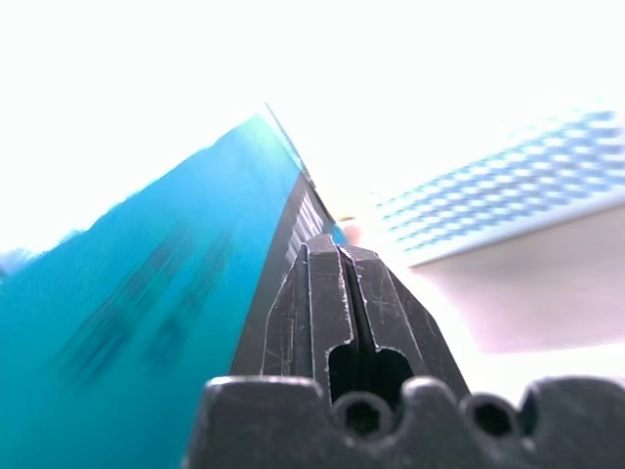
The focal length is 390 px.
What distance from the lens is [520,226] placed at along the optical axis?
0.33m

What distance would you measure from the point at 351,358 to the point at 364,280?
0.02m

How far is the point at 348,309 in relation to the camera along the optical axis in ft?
0.22

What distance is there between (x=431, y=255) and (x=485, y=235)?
54 mm

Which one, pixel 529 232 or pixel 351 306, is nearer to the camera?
pixel 351 306

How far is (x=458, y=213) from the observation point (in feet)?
1.12

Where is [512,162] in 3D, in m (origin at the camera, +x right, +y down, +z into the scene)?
(0.161, -0.056, 0.304)

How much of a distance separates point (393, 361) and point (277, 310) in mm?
22

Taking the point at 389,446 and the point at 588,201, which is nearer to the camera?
the point at 389,446

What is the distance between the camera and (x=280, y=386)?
0.05 meters

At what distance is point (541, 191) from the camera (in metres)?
0.31

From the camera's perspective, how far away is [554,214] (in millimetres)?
316

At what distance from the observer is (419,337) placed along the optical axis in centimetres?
6.4

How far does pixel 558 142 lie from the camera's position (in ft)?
0.94

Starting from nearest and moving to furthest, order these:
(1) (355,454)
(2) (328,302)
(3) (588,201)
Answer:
(1) (355,454) < (2) (328,302) < (3) (588,201)

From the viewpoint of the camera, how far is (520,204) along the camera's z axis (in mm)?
319

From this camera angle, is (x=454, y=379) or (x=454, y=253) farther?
(x=454, y=253)

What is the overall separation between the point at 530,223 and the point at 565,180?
4.4 cm

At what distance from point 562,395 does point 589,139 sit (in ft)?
0.99

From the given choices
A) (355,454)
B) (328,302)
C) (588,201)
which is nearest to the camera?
(355,454)

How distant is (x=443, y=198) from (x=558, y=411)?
0.31 meters

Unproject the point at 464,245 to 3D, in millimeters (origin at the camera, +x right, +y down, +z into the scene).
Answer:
(144, 12, 358)

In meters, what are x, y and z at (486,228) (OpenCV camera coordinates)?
(0.158, -0.005, 0.341)
